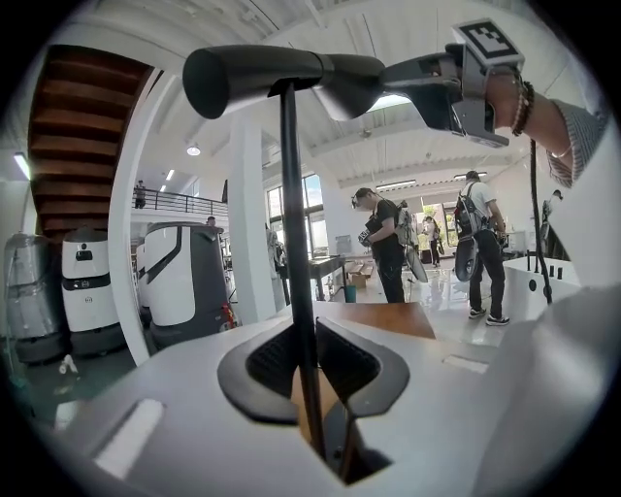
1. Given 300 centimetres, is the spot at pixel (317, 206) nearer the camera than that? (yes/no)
No
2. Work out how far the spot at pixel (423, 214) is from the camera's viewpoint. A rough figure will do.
Roughly 479 centimetres
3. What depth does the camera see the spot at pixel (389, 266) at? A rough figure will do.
Roughly 130 centimetres
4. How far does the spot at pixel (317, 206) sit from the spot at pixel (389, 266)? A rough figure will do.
Roughly 588 centimetres
